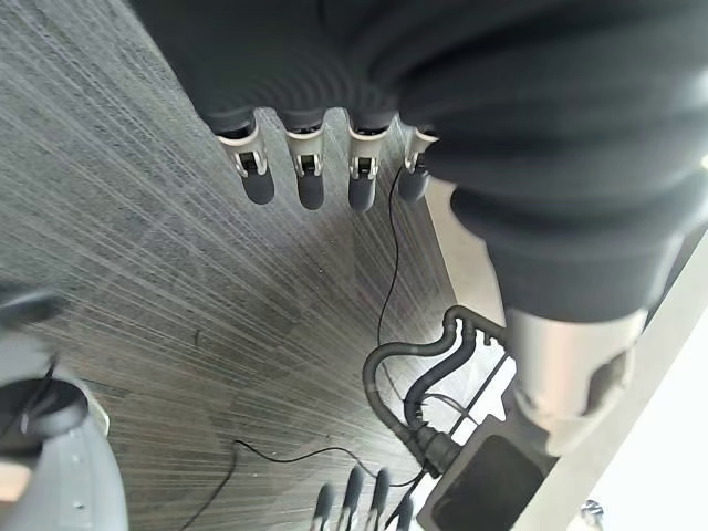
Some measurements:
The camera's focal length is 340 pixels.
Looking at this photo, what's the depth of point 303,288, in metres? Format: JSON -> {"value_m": 1.023}
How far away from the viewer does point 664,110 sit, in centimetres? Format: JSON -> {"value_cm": 3.7}
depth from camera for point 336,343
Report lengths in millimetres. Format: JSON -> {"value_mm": 1262}
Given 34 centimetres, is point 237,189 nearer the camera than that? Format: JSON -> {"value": false}
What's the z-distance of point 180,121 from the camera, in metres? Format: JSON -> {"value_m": 0.624}
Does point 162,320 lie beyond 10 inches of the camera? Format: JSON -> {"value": true}
